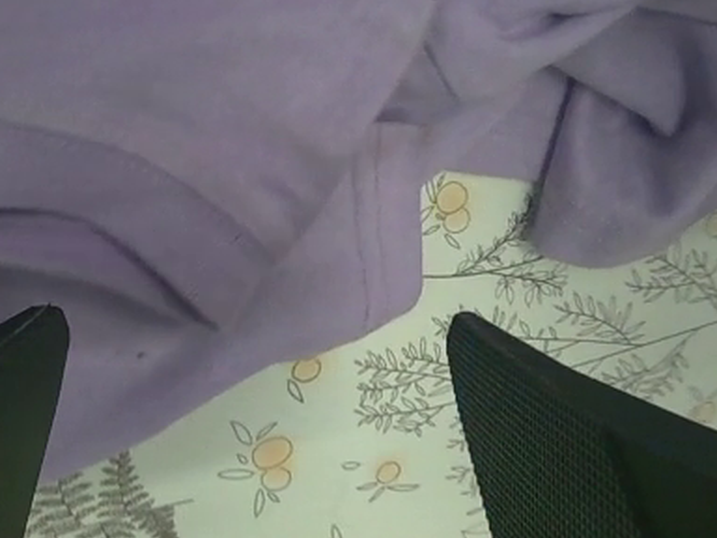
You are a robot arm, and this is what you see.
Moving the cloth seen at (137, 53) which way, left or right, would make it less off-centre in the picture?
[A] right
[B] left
[A]
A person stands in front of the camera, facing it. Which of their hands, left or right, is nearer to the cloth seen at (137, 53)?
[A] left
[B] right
[B]
